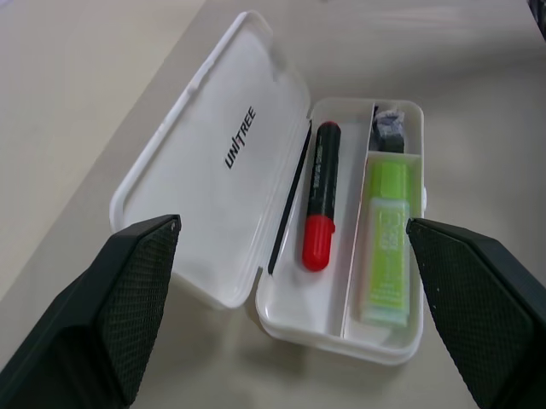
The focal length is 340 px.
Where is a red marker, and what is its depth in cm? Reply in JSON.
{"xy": [321, 204], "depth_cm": 21.0}
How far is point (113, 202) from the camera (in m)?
0.12
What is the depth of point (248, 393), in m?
0.17
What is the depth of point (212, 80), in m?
0.18
